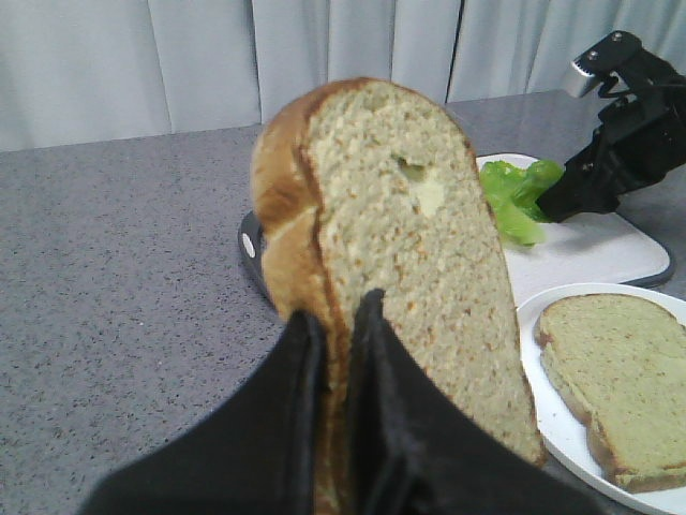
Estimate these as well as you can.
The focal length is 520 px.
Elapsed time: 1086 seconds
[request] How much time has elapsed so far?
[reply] 1086 seconds have elapsed.
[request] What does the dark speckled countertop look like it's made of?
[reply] It looks like speckled stone or a stone-look laminate.
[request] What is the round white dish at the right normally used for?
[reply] It is a plate, normally used for holding or serving food.
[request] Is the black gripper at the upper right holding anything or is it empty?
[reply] It appears to be closed on the green leafy piece.
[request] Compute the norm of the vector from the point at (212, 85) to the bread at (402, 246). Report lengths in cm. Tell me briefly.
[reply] Around 57.6 centimetres, point to point.
